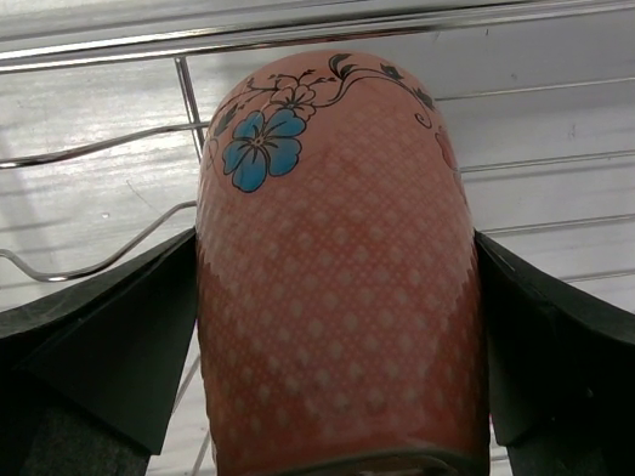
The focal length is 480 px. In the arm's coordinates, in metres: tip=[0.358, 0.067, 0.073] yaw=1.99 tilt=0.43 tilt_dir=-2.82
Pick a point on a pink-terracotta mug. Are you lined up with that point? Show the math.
Pink-terracotta mug: at (344, 343)
Where the gripper would land: (332, 161)
Gap right in the image ≈ 0.002 m
Gap up in the image ≈ 0.019 m, ignoring height (the point only appears below the landing spot because of the viewpoint)
Image right, in the arm's axes = (cos(yaw), sin(yaw)) = (cos(1.99), sin(1.99)) = (-0.407, 0.913)
Image up, in the arm's axes = (-sin(yaw), cos(yaw)) = (-0.913, -0.407)
Move = gap right × image right + gap up × image up = 0.002 × (-0.407, 0.913) + 0.019 × (-0.913, -0.407) = (-0.018, -0.006) m
New position = tip + move = (0.358, 0.067) + (-0.018, -0.006) = (0.340, 0.061) m
Length of the move = √((-0.018)² + (-0.006)²) = 0.019 m
Lined up (within 0.02 m)? 0.019 < 0.02, so yes
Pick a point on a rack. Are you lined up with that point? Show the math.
Rack: at (427, 9)
Where the gripper would land: (332, 161)
Gap right in the image ≈ 0.038 m
Gap up in the image ≈ 0.062 m
Image right, in the arm's axes = (cos(yaw), sin(yaw)) = (cos(1.99), sin(1.99)) = (-0.407, 0.913)
Image up, in the arm's axes = (-sin(yaw), cos(yaw)) = (-0.913, -0.407)
Move = gap right × image right + gap up × image up = 0.038 × (-0.407, 0.913) + 0.062 × (-0.913, -0.407) = (-0.072, 0.009) m
New position = tip + move = (0.358, 0.067) + (-0.072, 0.009) = (0.286, 0.076) m
Length of the move = √((-0.072)² + 0.009²) = 0.073 m
Lined up (within 0.02 m)? 0.073 ≥ 0.02, so no
